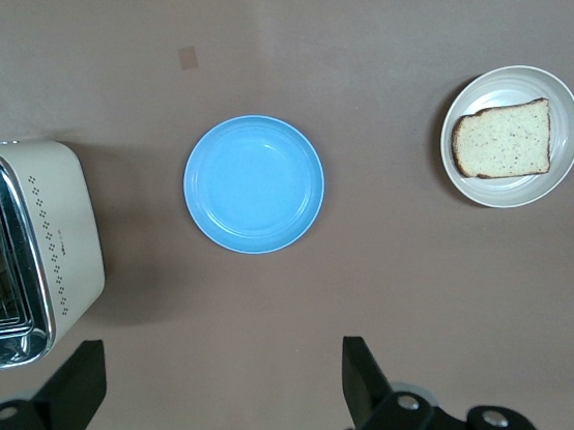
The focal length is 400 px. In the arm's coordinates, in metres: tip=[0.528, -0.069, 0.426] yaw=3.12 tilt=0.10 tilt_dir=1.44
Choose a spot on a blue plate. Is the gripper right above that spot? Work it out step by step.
Blue plate: at (254, 179)
Spot straight below the gripper: (247, 183)
Error right in the picture ≈ 0.010 m
Error up in the picture ≈ 0.006 m
Picture right, in the arm's axes = (cos(yaw), sin(yaw)) = (cos(3.12), sin(3.12)) = (-1.000, 0.022)
Picture up, in the arm's axes = (-sin(yaw), cos(yaw)) = (-0.022, -1.000)
Move = error right · picture right + error up · picture up = 0.010 · (-1.000, 0.022) + 0.006 · (-0.022, -1.000) = (-0.010, -0.006) m
New position = tip + move = (0.528, -0.069) + (-0.010, -0.006) = (0.518, -0.075) m
Distance to move = √((-0.010)² + (-0.006)²) = 0.012 m
Lined up (within 0.02 m)? 0.012 < 0.02, so yes
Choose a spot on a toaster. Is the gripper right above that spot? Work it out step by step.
Toaster: at (7, 198)
Spot straight below the gripper: (247, 183)
Error right in the picture ≈ -0.244 m
Error up in the picture ≈ 0.018 m (measured parallel to the ground, though from here the point appears below the landing spot)
Picture right, in the arm's axes = (cos(yaw), sin(yaw)) = (cos(3.12), sin(3.12)) = (-1.000, 0.022)
Picture up, in the arm's axes = (-sin(yaw), cos(yaw)) = (-0.022, -1.000)
Move = error right · picture right + error up · picture up = -0.244 · (-1.000, 0.022) + 0.018 · (-0.022, -1.000) = (0.244, -0.023) m
New position = tip + move = (0.528, -0.069) + (0.244, -0.023) = (0.772, -0.092) m
Distance to move = √(0.244² + (-0.023)²) = 0.245 m
Lined up (within 0.02 m)? 0.245 ≥ 0.02, so no
